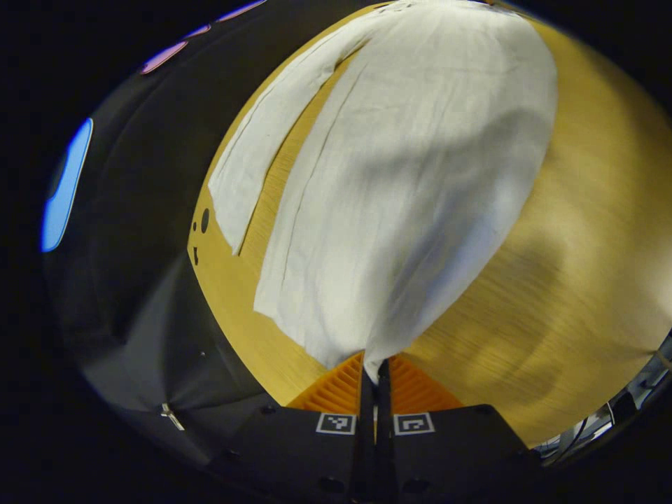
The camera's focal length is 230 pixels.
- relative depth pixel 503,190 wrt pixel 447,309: -2.5 cm
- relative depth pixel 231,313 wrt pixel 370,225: 15.3 cm
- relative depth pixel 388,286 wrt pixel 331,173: -4.0 cm
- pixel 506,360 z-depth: 8.3 cm
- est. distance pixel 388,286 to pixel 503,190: 9.0 cm
